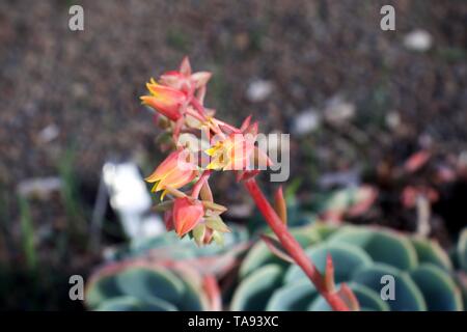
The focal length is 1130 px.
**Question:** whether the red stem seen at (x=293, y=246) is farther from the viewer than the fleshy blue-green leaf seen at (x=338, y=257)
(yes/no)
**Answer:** no

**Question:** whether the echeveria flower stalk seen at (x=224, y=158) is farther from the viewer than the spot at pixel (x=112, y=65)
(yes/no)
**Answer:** no

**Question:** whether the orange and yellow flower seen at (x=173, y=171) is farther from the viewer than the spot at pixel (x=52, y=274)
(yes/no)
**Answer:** no

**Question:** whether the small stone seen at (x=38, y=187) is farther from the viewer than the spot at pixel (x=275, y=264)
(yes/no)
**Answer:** yes

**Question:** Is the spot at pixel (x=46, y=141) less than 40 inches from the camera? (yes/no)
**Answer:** yes

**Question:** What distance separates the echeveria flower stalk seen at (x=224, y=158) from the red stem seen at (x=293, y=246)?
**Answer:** 5.3 centimetres

